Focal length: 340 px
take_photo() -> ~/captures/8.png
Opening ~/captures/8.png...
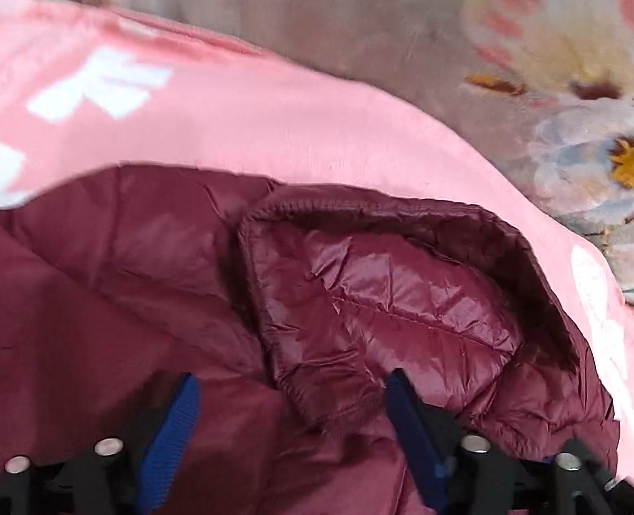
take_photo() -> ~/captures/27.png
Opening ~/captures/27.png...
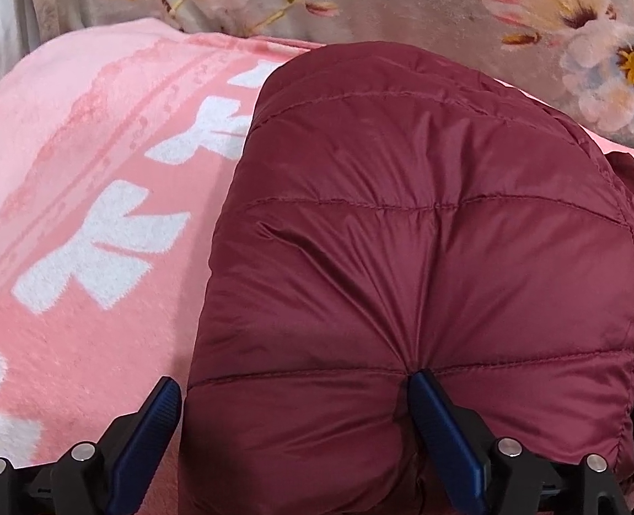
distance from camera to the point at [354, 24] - 15 in
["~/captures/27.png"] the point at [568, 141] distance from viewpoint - 6 in
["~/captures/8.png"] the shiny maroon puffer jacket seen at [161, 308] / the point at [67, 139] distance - 6 in
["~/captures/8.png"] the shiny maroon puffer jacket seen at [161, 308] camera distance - 5 in
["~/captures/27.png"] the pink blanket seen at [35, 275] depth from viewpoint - 6 in
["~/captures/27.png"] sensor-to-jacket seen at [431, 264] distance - 4 in
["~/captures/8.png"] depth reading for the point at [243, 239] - 6 in
